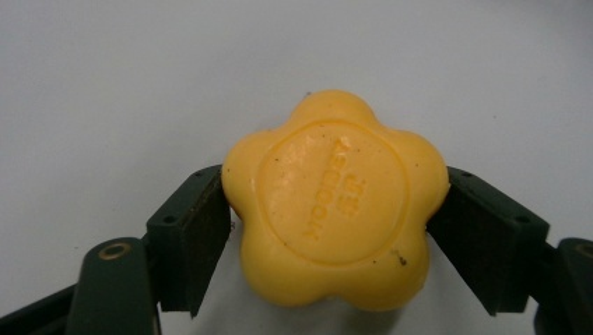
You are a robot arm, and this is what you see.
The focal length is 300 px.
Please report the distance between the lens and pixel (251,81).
13.9 cm
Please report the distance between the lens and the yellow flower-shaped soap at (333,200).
7.3 cm
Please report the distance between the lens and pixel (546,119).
12.4 cm
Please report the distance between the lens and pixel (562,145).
12.0 cm
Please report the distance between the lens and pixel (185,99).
13.7 cm
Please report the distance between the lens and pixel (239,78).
13.9 cm
